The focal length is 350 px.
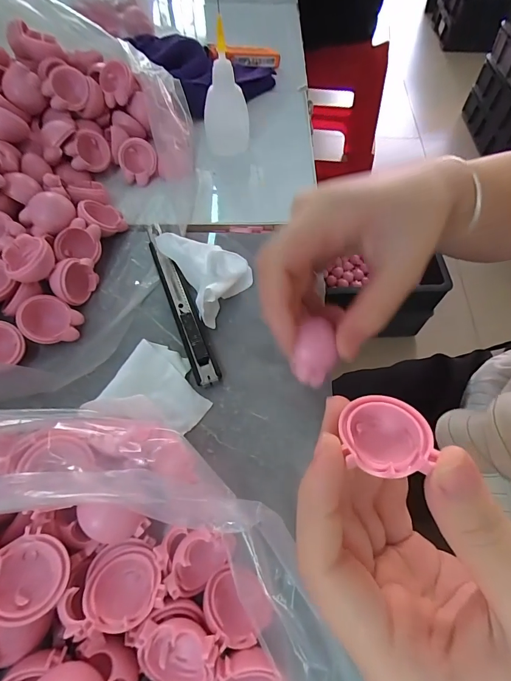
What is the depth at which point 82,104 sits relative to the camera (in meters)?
0.281

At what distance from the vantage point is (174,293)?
23.1cm

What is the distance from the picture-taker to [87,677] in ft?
0.412

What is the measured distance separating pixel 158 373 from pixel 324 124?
1.578 metres

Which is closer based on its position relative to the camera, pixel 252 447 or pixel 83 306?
pixel 252 447

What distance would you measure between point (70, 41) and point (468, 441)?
1.544 feet

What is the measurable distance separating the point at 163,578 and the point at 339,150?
180.8 cm

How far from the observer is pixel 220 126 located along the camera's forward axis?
0.968 ft

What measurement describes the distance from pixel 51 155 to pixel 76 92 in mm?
64

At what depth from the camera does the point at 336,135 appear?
152.2 centimetres

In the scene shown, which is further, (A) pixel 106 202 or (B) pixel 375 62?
(B) pixel 375 62

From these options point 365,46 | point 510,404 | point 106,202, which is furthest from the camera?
point 365,46

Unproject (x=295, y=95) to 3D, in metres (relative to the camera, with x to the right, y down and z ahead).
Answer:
(0.040, -0.242, 0.347)

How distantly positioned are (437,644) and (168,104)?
35.9 centimetres

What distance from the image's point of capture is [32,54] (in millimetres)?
276

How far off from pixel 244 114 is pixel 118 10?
0.859ft

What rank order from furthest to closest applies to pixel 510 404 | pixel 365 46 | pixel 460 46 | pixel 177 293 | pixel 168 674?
pixel 460 46 > pixel 365 46 > pixel 177 293 > pixel 510 404 > pixel 168 674

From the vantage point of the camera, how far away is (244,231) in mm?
270

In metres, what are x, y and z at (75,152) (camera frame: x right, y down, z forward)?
(-0.137, -0.143, 0.266)

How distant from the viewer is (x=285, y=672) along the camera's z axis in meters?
0.131

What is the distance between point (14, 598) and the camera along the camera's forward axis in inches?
5.33

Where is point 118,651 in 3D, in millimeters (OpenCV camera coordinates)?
(-52, 119, 135)
